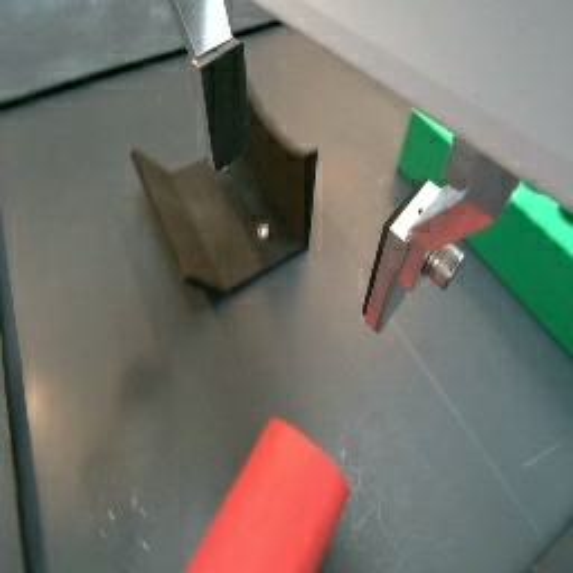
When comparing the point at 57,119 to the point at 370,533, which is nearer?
the point at 370,533

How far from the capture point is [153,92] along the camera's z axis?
40.1 centimetres

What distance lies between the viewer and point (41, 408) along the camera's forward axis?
0.745 feet

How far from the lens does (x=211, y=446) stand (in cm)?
21.8

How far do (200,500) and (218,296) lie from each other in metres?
0.11

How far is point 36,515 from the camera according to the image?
7.80 inches

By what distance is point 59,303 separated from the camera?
0.869 feet

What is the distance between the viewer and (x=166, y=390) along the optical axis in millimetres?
235

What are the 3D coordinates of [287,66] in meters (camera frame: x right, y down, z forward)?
(0.010, -0.207, 0.435)

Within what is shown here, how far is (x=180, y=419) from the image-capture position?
0.740 ft

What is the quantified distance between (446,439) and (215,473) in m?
0.15

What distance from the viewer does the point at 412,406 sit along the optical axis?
0.23m

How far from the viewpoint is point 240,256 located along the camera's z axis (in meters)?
0.28

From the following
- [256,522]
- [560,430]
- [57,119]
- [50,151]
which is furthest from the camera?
[57,119]

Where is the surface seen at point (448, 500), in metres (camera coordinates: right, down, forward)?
(0.100, 0.095, 0.206)

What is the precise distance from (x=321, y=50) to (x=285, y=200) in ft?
0.82

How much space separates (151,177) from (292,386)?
17.0 cm

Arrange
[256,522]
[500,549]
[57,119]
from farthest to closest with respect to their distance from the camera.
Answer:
[57,119] > [500,549] > [256,522]

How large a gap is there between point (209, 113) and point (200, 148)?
214 mm

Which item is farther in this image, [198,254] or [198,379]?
[198,254]

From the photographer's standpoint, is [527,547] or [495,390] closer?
[527,547]

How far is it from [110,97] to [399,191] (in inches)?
12.90

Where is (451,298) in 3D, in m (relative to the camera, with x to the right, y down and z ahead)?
(0.135, 0.007, 0.274)
